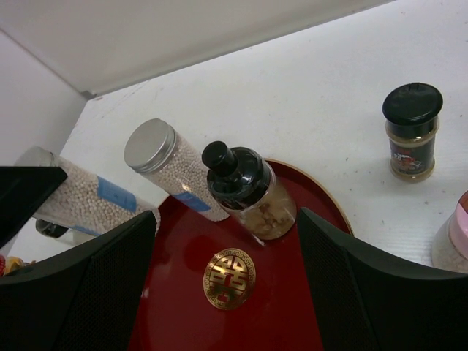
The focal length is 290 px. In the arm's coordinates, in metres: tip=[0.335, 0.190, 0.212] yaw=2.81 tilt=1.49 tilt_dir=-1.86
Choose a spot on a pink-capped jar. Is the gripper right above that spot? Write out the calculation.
Pink-capped jar: at (450, 240)
Spot straight below the gripper: (322, 291)
Gap right in the picture ≈ 0.109 m
Gap up in the picture ≈ 0.006 m
Picture right, in the arm's axes = (cos(yaw), sin(yaw)) = (cos(2.81), sin(2.81)) = (-0.946, 0.326)
Picture up, in the arm's axes = (-sin(yaw), cos(yaw)) = (-0.326, -0.946)
Move = gap right × picture right + gap up × picture up = 0.109 × (-0.946, 0.326) + 0.006 × (-0.326, -0.946) = (-0.105, 0.030) m
Goal = tip + move = (0.335, 0.190) + (-0.105, 0.030) = (0.230, 0.220) m
Distance to move = √((-0.105)² + 0.030²) = 0.109 m
Lined up (within 0.02 m)? 0.109 ≥ 0.02, so no
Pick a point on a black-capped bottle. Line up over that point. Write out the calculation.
Black-capped bottle: at (244, 186)
Spot straight below the gripper: (322, 291)
Gap right in the picture ≈ -0.026 m
Gap up in the picture ≈ 0.070 m
Picture right, in the arm's axes = (cos(yaw), sin(yaw)) = (cos(2.81), sin(2.81)) = (-0.946, 0.326)
Picture up, in the arm's axes = (-sin(yaw), cos(yaw)) = (-0.326, -0.946)
Move = gap right × picture right + gap up × picture up = -0.026 × (-0.946, 0.326) + 0.070 × (-0.326, -0.946) = (0.002, -0.075) m
Goal = tip + move = (0.335, 0.190) + (0.002, -0.075) = (0.337, 0.115) m
Distance to move = √(0.002² + (-0.075)²) = 0.075 m
Already lined up (within 0.02 m)? 0.075 ≥ 0.02, so no
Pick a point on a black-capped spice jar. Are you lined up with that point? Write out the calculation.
Black-capped spice jar: at (412, 107)
Spot straight below the gripper: (322, 291)
Gap right in the picture ≈ 0.118 m
Gap up in the picture ≈ 0.101 m
Picture right, in the arm's axes = (cos(yaw), sin(yaw)) = (cos(2.81), sin(2.81)) = (-0.946, 0.326)
Picture up, in the arm's axes = (-sin(yaw), cos(yaw)) = (-0.326, -0.946)
Move = gap right × picture right + gap up × picture up = 0.118 × (-0.946, 0.326) + 0.101 × (-0.326, -0.946) = (-0.145, -0.057) m
Goal = tip + move = (0.335, 0.190) + (-0.145, -0.057) = (0.190, 0.133) m
Distance to move = √((-0.145)² + (-0.057)²) = 0.156 m
Lined up (within 0.02 m)? 0.156 ≥ 0.02, so no
